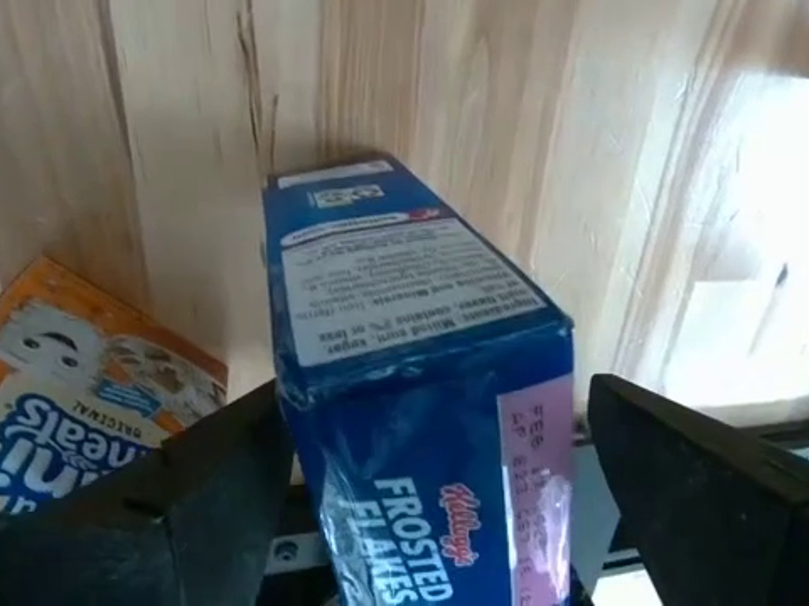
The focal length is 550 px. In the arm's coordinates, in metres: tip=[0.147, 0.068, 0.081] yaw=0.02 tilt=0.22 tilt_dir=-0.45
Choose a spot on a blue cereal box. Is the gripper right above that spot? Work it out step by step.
Blue cereal box: pixel (423, 337)
Where the gripper would land: (451, 396)
Error right in the image ≈ -0.011 m
Error up in the image ≈ 0.026 m
Image right, in the arm's axes = (cos(yaw), sin(yaw)) = (cos(0.02), sin(0.02)) = (1.000, 0.020)
Image up, in the arm's axes = (-sin(yaw), cos(yaw)) = (-0.020, 1.000)
Move = error right · image right + error up · image up = -0.011 · (1.000, 0.020) + 0.026 · (-0.020, 1.000) = (-0.012, 0.026) m
Target = tip + move = (0.147, 0.068) + (-0.012, 0.026) = (0.135, 0.094) m
Distance to move = √((-0.012)² + 0.026²) = 0.029 m
Lined up (within 0.02 m)? 0.029 ≥ 0.02, so no
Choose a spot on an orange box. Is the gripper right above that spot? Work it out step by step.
Orange box: pixel (59, 389)
Where the gripper would land: (451, 396)
Error right in the image ≈ -0.088 m
Error up in the image ≈ -0.013 m
Image right, in the arm's axes = (cos(yaw), sin(yaw)) = (cos(0.02), sin(0.02)) = (1.000, 0.020)
Image up, in the arm's axes = (-sin(yaw), cos(yaw)) = (-0.020, 1.000)
Move = error right · image right + error up · image up = -0.088 · (1.000, 0.020) + (-0.013) · (-0.020, 1.000) = (-0.088, -0.015) m
Target = tip + move = (0.147, 0.068) + (-0.088, -0.015) = (0.059, 0.053) m
Distance to move = √((-0.088)² + (-0.015)²) = 0.089 m
Lined up (within 0.02 m)? 0.089 ≥ 0.02, so no
